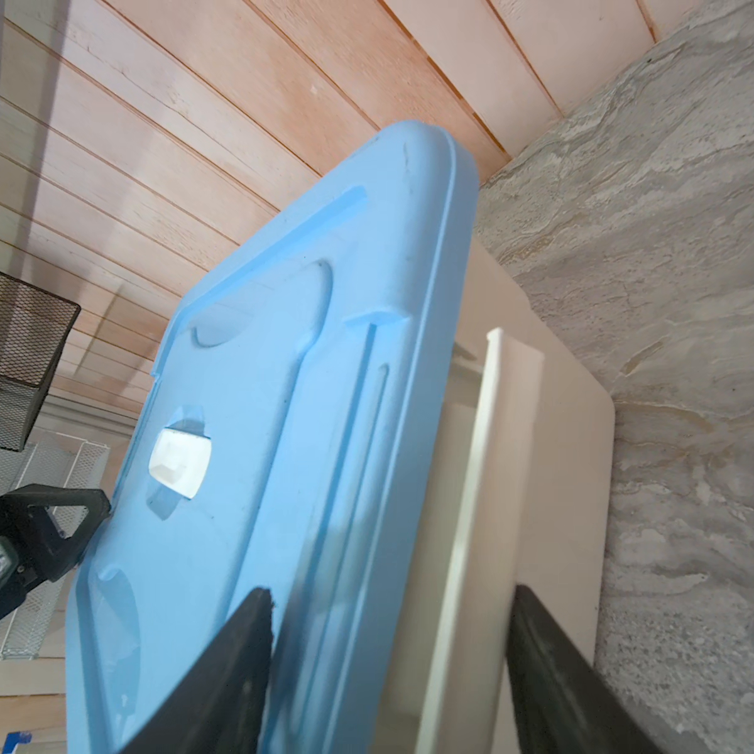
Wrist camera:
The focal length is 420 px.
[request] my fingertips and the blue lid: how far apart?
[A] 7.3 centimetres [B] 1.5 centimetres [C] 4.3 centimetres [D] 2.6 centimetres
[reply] [A]
